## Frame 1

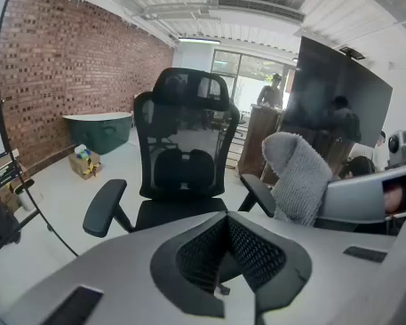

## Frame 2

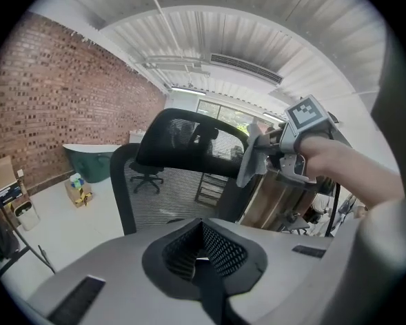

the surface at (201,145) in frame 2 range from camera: 0.27 m
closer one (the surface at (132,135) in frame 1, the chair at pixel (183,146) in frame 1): The chair at pixel (183,146) in frame 1
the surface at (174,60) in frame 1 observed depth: 3.66 m
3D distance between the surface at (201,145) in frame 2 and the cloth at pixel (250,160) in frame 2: 0.13 m
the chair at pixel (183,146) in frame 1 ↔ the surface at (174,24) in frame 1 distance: 3.84 m
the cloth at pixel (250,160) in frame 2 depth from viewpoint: 0.26 m
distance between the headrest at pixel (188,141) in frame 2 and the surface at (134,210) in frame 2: 0.25 m
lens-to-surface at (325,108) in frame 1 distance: 0.66 m
